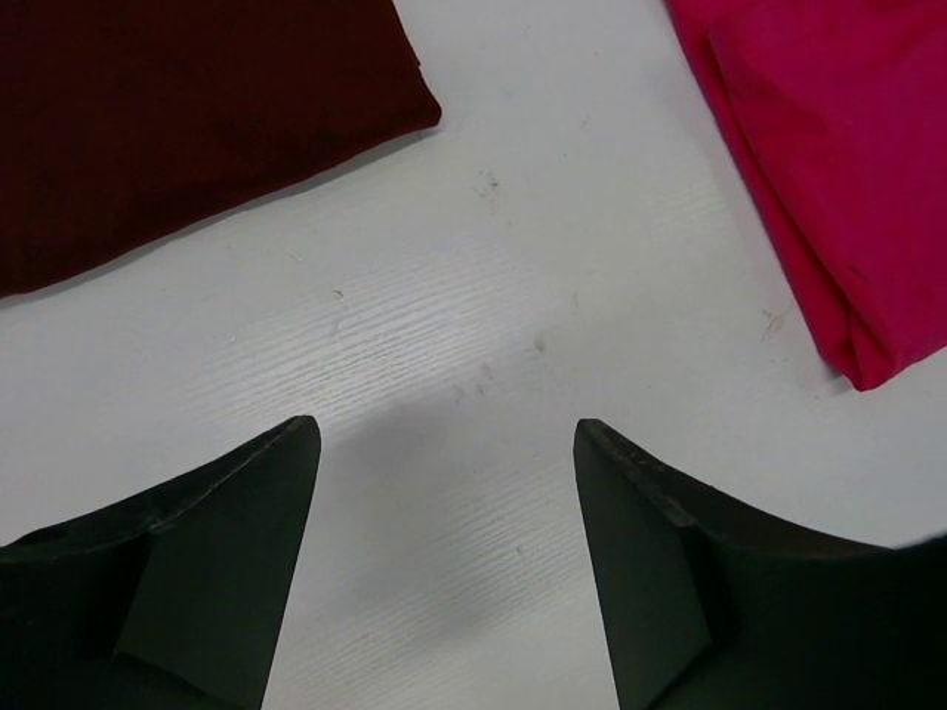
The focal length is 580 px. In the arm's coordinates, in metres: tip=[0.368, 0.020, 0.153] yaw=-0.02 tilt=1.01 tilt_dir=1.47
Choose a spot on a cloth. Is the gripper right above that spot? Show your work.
Cloth: pixel (826, 89)
Spot straight below the gripper: (421, 433)
Offset right in the image ≈ 0.201 m
Offset up in the image ≈ 0.173 m
Image right, in the arm's axes = (cos(yaw), sin(yaw)) = (cos(-0.02), sin(-0.02)) = (1.000, -0.020)
Image up, in the arm's axes = (-sin(yaw), cos(yaw)) = (0.020, 1.000)
Move = offset right · image right + offset up · image up = 0.201 · (1.000, -0.020) + 0.173 · (0.020, 1.000) = (0.204, 0.169) m
Target = tip + move = (0.368, 0.020) + (0.204, 0.169) = (0.572, 0.189) m
Distance to move = √(0.204² + 0.169²) = 0.265 m
Lined up (within 0.02 m)? 0.265 ≥ 0.02, so no
